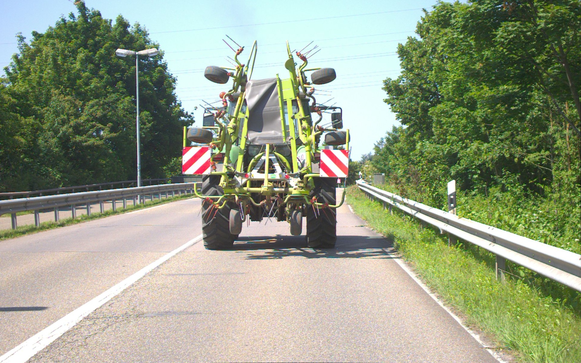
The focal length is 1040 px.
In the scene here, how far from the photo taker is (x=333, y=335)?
29.7 ft

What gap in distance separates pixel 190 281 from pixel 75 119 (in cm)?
4173

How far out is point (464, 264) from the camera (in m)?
14.1

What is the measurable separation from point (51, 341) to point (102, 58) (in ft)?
187

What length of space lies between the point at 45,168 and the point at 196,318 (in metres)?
39.0

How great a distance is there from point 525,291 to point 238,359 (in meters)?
3.88

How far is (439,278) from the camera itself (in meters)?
12.7

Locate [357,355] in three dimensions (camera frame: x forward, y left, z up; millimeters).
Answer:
(8201, -545, -1395)

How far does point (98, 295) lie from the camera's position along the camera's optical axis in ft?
38.9

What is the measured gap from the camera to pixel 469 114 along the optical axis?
3641cm

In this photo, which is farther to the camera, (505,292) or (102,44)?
(102,44)

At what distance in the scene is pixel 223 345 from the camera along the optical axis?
28.5ft

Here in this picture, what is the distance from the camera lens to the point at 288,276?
44.9 ft

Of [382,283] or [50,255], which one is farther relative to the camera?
[50,255]

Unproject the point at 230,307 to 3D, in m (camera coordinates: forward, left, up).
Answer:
(10.80, 0.61, -1.34)

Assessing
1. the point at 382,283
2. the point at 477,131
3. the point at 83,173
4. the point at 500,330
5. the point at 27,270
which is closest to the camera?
the point at 500,330

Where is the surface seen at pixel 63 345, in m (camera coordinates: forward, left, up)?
(8.59, 1.87, -1.38)

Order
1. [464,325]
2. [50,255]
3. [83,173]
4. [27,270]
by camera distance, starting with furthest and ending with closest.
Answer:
[83,173], [50,255], [27,270], [464,325]

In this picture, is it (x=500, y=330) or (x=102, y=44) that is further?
(x=102, y=44)

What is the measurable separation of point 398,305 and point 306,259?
535 cm

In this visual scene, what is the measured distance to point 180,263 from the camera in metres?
15.6

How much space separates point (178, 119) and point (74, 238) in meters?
47.5

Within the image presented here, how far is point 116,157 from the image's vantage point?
58.6 metres
